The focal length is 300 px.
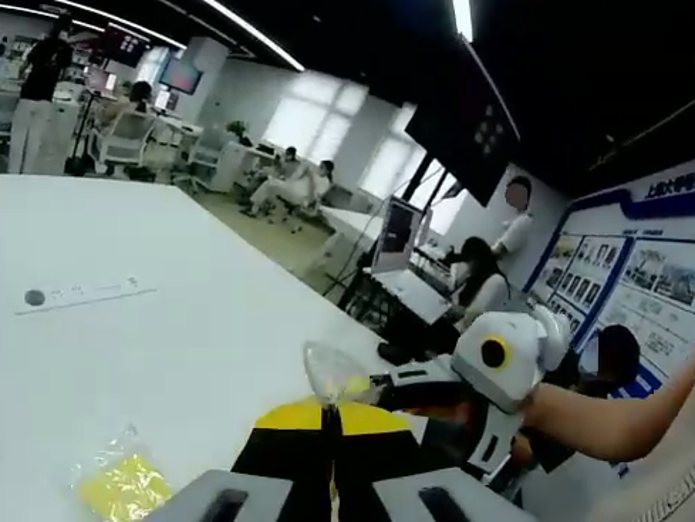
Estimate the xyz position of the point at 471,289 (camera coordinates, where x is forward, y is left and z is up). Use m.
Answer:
(1.842, -0.807, -0.185)

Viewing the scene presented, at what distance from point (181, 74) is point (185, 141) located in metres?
1.026

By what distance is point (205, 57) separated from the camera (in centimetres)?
487.6

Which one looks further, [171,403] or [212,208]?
[212,208]

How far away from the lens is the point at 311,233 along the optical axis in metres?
4.528

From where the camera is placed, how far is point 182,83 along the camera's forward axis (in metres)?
2.774

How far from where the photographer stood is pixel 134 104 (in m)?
1.899

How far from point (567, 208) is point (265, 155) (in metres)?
4.800

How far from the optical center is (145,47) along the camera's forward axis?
6.869 ft

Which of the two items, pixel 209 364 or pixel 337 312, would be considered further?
pixel 337 312

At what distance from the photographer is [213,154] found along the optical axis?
141.74 inches

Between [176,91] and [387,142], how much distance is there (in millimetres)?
3348

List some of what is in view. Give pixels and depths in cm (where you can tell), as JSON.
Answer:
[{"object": "white power strip", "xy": [85, 293], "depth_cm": 36.7}, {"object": "white desk", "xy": [40, 370]}, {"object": "clear wrapper", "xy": [122, 488]}, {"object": "clear plastic bag", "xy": [330, 370]}]

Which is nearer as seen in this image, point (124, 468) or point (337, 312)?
point (124, 468)

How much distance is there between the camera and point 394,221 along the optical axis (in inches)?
37.30

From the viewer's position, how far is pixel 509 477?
80.6 cm

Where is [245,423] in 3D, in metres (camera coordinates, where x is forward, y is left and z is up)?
(0.360, 0.140, -0.228)

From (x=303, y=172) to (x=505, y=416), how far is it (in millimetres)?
4270
